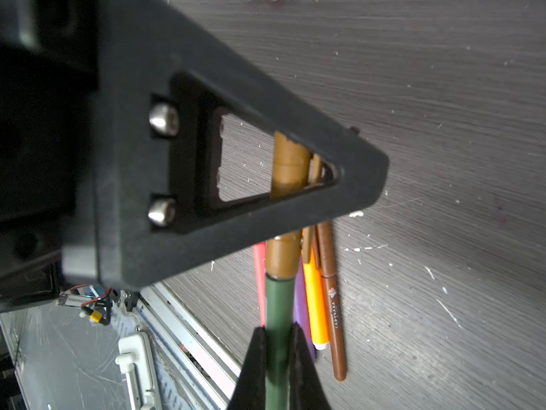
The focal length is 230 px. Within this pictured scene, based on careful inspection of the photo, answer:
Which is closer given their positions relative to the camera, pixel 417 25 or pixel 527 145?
pixel 527 145

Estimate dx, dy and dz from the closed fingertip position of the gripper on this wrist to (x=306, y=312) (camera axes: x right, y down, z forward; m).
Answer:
(0.029, 0.037, 0.106)

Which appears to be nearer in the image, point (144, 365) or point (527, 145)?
point (527, 145)

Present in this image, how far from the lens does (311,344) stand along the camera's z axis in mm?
199

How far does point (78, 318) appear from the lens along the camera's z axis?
1.490ft

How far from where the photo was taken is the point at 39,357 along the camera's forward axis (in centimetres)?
56.8

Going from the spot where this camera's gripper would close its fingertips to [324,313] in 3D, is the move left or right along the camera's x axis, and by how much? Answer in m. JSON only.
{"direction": "right", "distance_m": 0.042}

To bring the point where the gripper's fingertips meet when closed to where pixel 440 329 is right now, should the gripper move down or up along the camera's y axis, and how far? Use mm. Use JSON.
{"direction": "down", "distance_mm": 31}

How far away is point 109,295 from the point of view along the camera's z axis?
37.6 centimetres

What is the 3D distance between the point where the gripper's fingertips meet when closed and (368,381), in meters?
0.142

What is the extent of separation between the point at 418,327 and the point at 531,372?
0.060 m

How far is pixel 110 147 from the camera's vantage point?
2.05 inches

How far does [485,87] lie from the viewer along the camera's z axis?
148mm

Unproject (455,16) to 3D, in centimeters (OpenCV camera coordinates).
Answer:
(12.7, -12.3, 15.7)

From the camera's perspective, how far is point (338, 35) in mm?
200

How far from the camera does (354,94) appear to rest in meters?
0.192

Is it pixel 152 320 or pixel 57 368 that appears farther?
pixel 57 368

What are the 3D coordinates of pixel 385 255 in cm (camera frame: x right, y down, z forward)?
(8.8, 3.7, 17.7)

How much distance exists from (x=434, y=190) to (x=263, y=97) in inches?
6.22

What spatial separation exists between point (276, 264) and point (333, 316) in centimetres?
13.6

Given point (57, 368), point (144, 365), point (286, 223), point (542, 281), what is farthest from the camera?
point (57, 368)

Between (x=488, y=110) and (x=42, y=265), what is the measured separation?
0.753 ft

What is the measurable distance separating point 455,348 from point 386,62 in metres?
0.203

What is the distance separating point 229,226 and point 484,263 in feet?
0.576

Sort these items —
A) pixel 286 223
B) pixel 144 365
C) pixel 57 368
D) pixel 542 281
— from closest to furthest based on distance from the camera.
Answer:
pixel 286 223
pixel 542 281
pixel 144 365
pixel 57 368

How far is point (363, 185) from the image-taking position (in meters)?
0.068

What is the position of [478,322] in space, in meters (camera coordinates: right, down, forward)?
(0.137, 0.073, 0.148)
